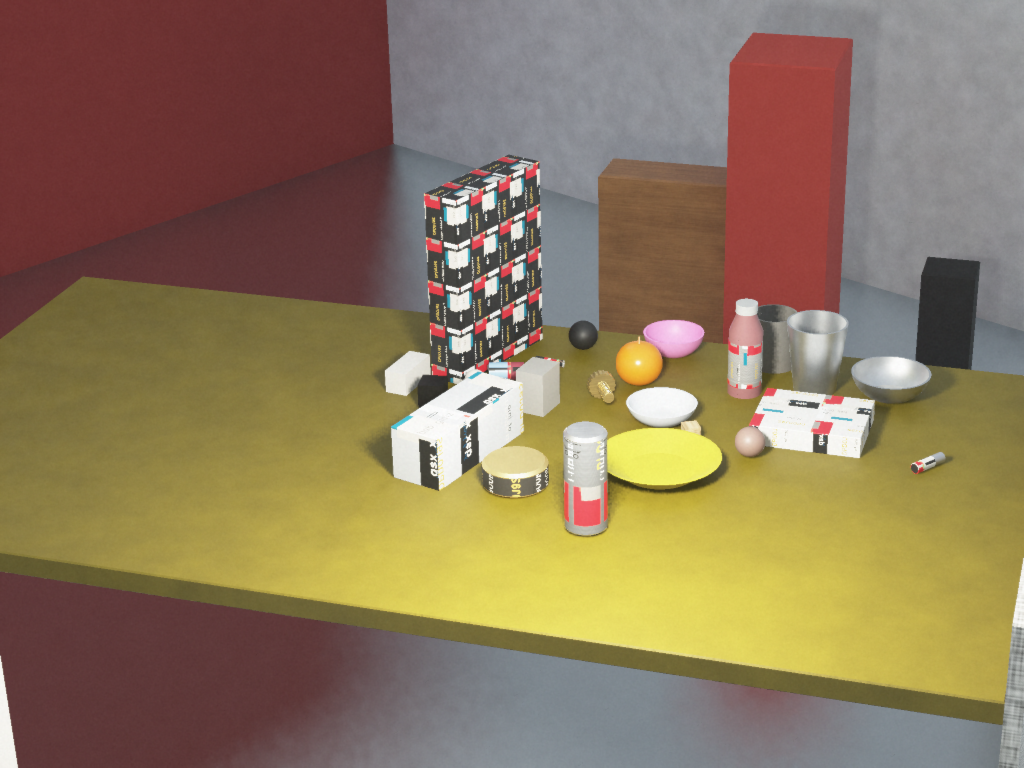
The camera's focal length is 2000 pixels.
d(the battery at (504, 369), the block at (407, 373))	14 centimeters.
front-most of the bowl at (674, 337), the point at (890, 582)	The point at (890, 582).
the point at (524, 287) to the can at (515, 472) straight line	46 centimeters.
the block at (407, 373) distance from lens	280 centimeters.
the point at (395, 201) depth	623 centimeters.
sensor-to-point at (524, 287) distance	290 centimeters.
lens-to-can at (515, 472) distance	252 centimeters.
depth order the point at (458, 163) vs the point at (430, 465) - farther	The point at (458, 163).
